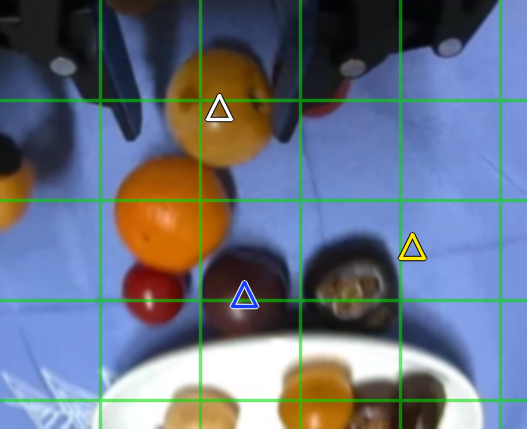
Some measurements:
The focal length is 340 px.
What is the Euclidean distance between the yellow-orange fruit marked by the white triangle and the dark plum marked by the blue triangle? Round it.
Approximately 3 in.

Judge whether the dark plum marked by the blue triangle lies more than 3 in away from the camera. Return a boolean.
True

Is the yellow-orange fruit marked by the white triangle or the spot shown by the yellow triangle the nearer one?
the yellow-orange fruit marked by the white triangle

